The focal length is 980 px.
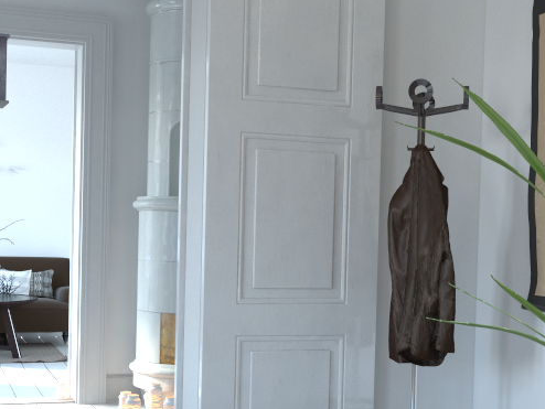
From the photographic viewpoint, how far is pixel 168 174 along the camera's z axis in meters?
6.05

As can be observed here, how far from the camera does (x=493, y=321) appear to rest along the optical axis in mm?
3724

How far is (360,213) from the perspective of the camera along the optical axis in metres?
3.60

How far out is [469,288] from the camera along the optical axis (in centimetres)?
384

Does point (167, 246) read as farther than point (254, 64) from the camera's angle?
Yes

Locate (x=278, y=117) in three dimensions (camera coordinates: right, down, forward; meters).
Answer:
(0.02, -0.31, 3.50)

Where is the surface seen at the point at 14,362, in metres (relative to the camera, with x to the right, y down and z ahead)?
(-2.16, 1.33, 8.17)

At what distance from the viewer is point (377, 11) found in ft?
11.9

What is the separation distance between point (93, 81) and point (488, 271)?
3.41 metres

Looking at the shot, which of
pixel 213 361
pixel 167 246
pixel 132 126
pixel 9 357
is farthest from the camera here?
pixel 9 357

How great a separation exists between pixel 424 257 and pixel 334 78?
76 centimetres

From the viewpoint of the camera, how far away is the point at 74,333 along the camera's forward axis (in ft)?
21.0

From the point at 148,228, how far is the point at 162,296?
1.42 ft

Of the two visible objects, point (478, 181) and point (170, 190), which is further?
point (170, 190)

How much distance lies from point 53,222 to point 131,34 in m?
4.16

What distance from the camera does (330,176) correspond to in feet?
11.7

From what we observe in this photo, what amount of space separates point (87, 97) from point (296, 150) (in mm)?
3120

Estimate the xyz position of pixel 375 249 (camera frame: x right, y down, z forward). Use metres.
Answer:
(0.38, 0.17, 3.61)

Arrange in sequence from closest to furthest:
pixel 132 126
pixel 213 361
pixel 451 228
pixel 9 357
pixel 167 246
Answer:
pixel 213 361 → pixel 451 228 → pixel 167 246 → pixel 132 126 → pixel 9 357

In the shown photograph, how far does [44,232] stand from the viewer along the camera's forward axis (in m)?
10.2

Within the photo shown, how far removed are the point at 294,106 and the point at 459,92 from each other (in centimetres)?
73

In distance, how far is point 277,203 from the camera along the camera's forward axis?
3.49m

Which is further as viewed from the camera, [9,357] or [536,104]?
[9,357]
